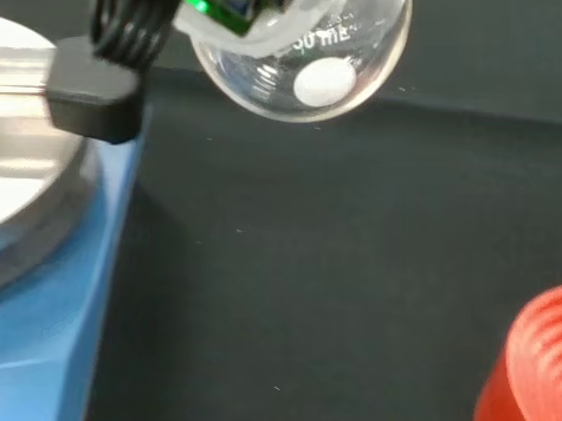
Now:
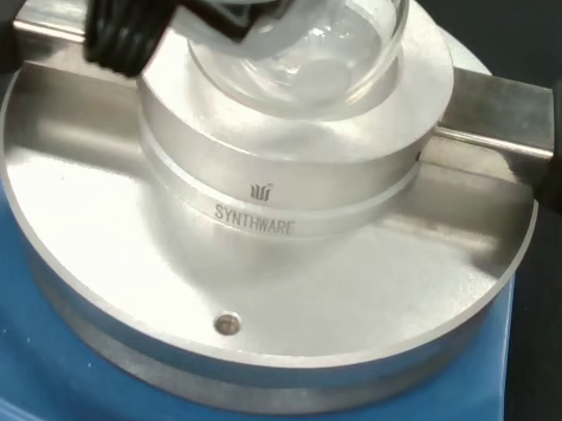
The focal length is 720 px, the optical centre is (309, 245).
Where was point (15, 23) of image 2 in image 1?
out of view
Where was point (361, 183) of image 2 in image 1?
out of view
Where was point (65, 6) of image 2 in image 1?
out of view
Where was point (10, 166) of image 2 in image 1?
out of view
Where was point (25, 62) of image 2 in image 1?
out of view
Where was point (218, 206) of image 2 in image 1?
out of view
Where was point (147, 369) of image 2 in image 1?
out of view
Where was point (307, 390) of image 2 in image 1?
out of view
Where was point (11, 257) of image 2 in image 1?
out of view
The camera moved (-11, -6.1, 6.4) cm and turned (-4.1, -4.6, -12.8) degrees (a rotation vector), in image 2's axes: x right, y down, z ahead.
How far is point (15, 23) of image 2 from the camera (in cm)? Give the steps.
In image 1: out of view, so can't triangulate
Depth ≈ 17.2 cm
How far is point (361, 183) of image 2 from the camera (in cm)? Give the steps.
In image 1: out of view, so can't triangulate
Depth ≈ 16.7 cm
